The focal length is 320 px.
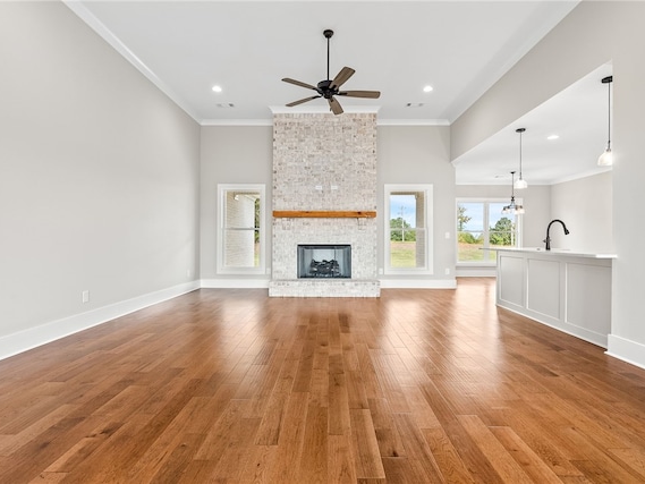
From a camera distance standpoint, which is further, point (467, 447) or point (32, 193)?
point (32, 193)

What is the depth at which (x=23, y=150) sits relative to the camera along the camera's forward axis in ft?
9.28

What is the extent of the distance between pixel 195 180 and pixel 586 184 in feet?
33.3

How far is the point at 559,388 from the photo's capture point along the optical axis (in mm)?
2156

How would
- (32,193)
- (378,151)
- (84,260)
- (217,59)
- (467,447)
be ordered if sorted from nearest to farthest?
1. (467,447)
2. (32,193)
3. (84,260)
4. (217,59)
5. (378,151)

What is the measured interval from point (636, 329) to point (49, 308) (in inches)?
207

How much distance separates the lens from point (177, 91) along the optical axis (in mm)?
5463

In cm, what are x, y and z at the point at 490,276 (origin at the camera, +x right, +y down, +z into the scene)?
(501, 102, 953)

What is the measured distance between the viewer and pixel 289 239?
252 inches

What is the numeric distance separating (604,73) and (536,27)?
1.09 metres

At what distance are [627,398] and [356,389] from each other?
5.59 ft

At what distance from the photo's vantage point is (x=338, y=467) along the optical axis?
53.6 inches

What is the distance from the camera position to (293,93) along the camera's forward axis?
557 centimetres

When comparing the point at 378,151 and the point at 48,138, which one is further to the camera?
the point at 378,151

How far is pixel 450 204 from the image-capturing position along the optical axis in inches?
274

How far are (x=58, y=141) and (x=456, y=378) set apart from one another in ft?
14.0

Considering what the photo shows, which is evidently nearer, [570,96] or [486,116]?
[570,96]

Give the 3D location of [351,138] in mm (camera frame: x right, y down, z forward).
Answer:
(587, -2062, 6360)

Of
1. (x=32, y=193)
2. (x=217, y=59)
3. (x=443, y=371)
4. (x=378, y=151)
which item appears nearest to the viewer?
(x=443, y=371)

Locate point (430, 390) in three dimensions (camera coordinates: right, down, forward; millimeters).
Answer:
(711, 982, 2104)

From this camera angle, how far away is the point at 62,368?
8.03ft

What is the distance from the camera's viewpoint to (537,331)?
3.57 meters

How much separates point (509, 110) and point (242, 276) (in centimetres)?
564
